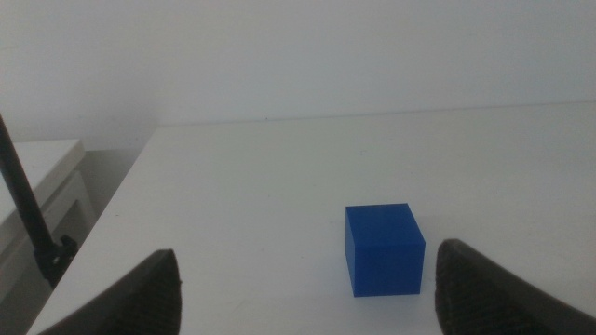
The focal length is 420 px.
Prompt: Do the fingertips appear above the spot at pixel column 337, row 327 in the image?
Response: Yes.

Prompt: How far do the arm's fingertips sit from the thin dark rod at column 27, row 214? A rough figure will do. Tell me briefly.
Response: 389 mm, roughly.

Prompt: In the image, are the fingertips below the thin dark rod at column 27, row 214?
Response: Yes.

